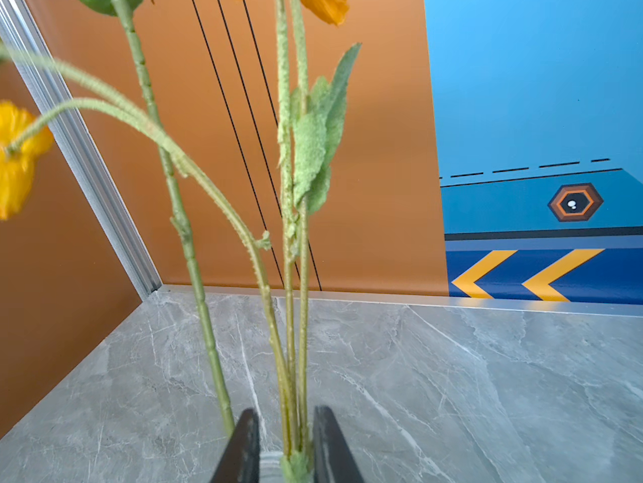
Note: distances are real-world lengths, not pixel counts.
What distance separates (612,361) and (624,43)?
0.918ft

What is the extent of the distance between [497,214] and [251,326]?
37.2 cm

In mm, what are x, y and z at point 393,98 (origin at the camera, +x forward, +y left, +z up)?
(412, -83, 162)

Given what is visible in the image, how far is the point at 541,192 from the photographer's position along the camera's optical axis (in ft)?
1.368

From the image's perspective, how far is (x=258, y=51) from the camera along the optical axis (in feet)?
1.410

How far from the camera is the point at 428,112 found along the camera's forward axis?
0.409 metres

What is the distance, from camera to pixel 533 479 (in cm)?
29.8

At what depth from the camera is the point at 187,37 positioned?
0.448 meters

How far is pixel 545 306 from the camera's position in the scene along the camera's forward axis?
1.476 ft

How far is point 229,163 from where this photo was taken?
0.530 metres

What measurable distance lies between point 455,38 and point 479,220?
0.203 metres

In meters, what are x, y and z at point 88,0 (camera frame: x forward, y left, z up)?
(0.148, 0.112, 0.108)

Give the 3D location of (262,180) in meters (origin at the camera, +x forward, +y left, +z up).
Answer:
(0.527, 0.096, 0.092)

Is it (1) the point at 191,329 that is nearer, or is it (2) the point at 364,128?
(2) the point at 364,128

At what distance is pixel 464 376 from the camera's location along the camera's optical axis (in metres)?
0.386

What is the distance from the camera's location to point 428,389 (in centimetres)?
38.0

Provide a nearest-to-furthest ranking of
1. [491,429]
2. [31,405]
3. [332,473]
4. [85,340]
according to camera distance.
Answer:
[332,473]
[491,429]
[31,405]
[85,340]

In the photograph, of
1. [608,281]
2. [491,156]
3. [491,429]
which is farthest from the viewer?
[608,281]

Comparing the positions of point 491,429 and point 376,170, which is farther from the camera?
point 376,170

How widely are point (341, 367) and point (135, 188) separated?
501 mm

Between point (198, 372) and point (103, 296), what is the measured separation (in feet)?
1.093

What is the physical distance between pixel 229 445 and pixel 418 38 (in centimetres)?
40.8

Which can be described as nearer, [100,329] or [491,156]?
[491,156]
